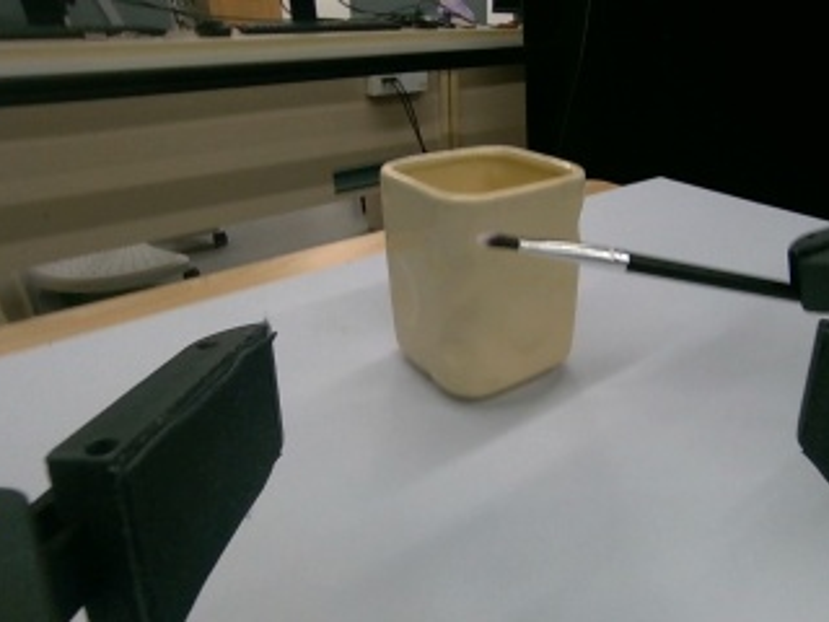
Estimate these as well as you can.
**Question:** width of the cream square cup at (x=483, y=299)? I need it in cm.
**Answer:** It's about 9.5 cm across.

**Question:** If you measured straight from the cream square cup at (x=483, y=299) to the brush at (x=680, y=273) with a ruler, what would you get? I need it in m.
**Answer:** 0.088 m or so.

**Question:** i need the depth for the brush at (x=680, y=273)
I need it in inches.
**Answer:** Roughly 8.1 in from the viewpoint.

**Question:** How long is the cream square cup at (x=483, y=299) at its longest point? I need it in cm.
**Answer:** My estimate is 13.6 cm.

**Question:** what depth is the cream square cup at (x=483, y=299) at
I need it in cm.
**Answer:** 25.5 cm from the camera.

